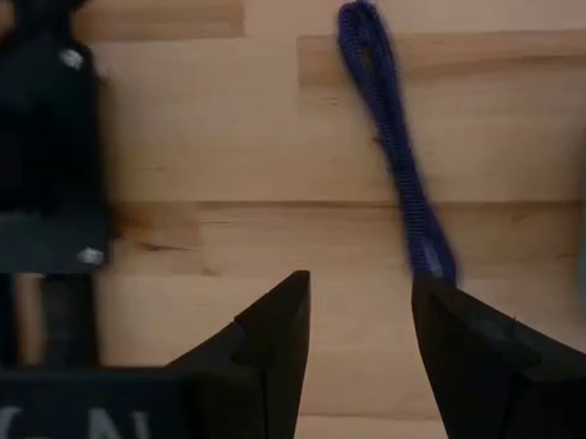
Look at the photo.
**What's the camera depth reading for the spot at pixel <148, 249>? [mm] Reply in plain English.**
256 mm from the camera.

**What's the z-distance of the spot at pixel <111, 256> from the camera? [mm] Reply in plain English.**
About 238 mm from the camera.

**the depth at the spot at pixel <307, 95>? [mm] Reply in plain English.**
The spot at pixel <307, 95> sits about 228 mm away.

**Given the spot at pixel <440, 57> and the spot at pixel <143, 228>, return the one farther from the camera. Reply in plain English.**
Looks like the spot at pixel <143, 228>.

**Report the depth value at the spot at pixel <421, 48>. [mm] Reply in plain English.**
Depth: 214 mm.

**I'd like the distance from the camera to the spot at pixel <26, 103>. [mm] Reply in plain English.**
The depth is 222 mm.

